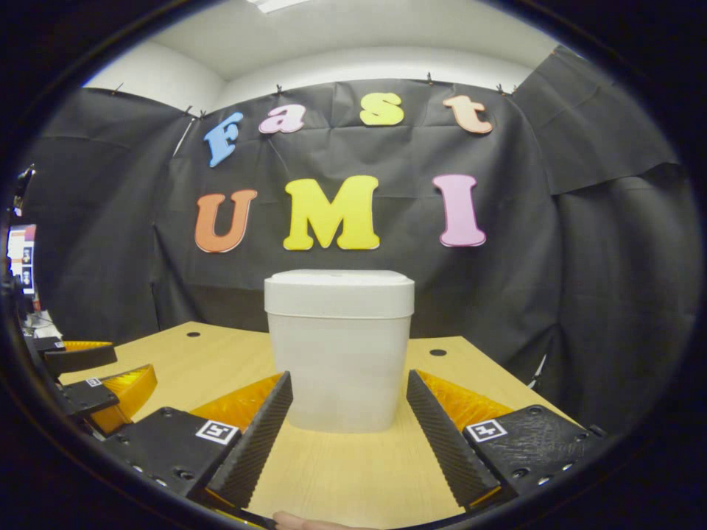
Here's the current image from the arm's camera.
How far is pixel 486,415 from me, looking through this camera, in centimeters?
Around 7.3 cm.
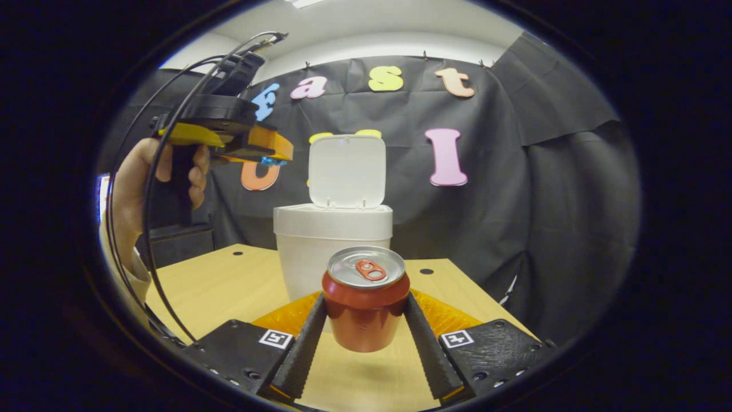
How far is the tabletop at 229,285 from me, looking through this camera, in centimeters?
Around 42.2 cm.
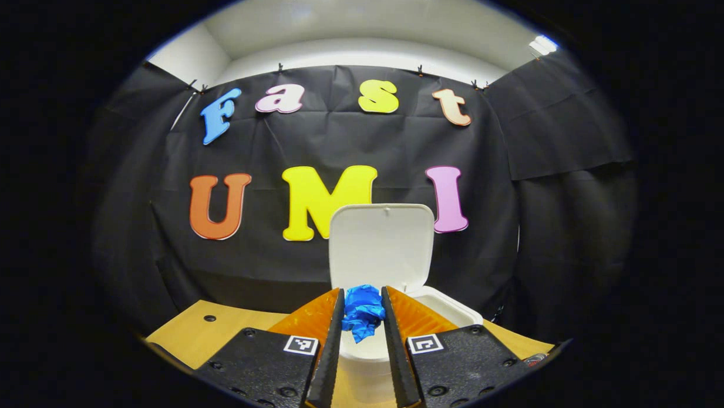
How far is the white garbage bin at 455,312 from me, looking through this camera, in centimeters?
Around 21.0 cm.
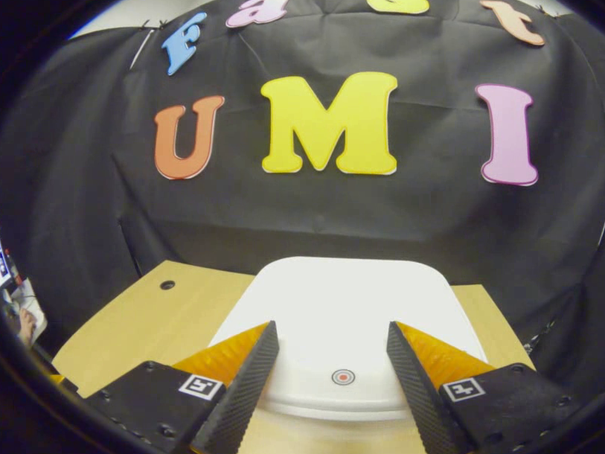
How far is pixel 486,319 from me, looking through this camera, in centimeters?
Around 43.5 cm.
